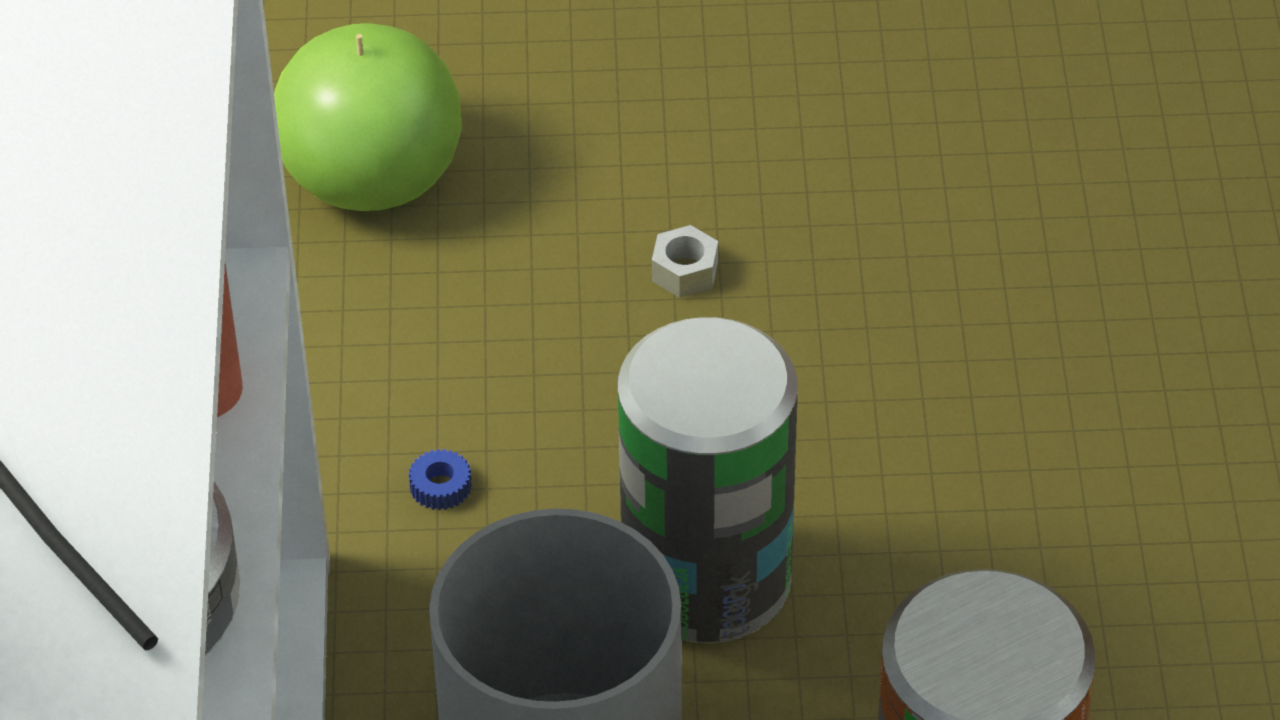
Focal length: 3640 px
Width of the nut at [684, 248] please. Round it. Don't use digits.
three centimetres

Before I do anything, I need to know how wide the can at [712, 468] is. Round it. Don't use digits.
six centimetres

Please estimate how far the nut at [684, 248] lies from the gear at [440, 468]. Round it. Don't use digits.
fifteen centimetres

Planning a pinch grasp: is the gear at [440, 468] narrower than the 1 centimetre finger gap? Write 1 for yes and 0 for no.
0

